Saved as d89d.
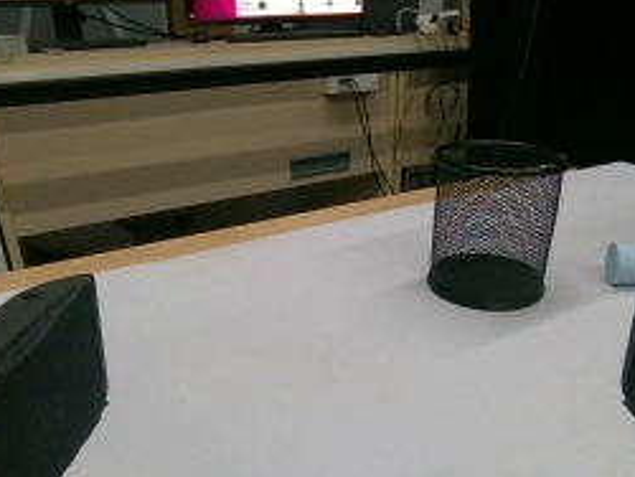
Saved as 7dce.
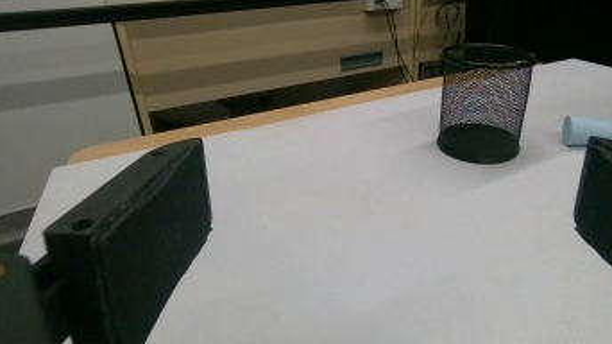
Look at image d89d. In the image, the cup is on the right.
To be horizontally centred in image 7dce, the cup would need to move left.
